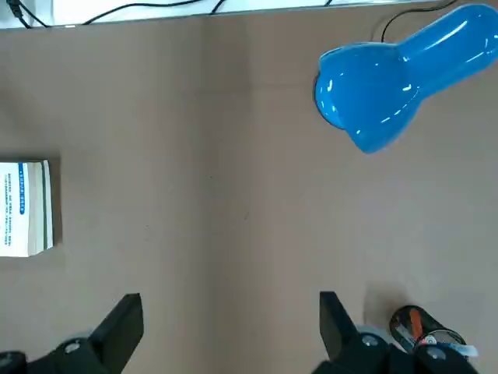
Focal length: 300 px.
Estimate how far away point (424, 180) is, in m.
0.569
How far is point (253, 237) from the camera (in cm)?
57.9
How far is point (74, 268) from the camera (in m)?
0.588
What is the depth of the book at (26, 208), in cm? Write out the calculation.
Actual size ≈ 16.7 cm
Opposite edges: (26, 162), (26, 256)
Apparent size = 256 - 162 = 94 px
Distance = focal length * actual size / apparent size = 300 * 16.7 / 94 = 53.3 cm
